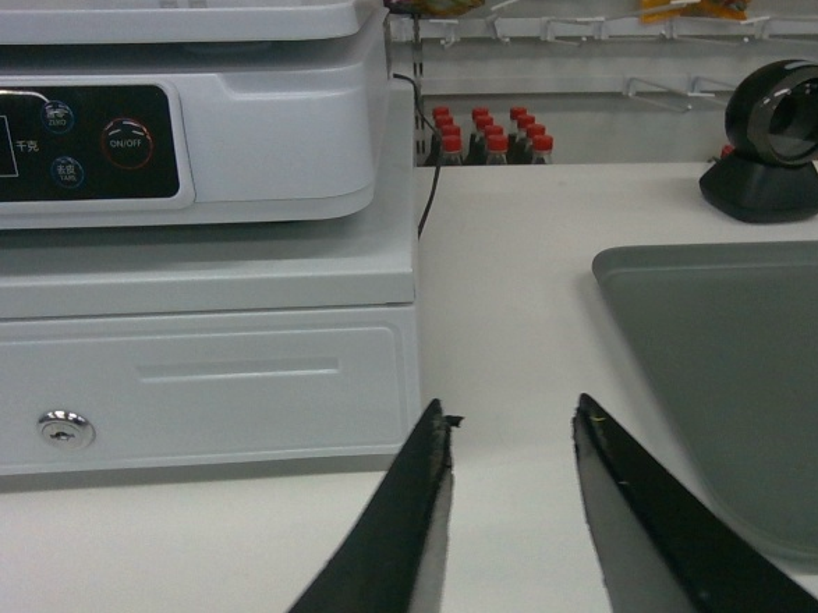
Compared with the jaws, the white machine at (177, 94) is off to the left.
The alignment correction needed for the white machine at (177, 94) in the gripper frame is 0.100 m left and 0.031 m up.
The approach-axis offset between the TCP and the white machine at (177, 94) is 0.120 m.
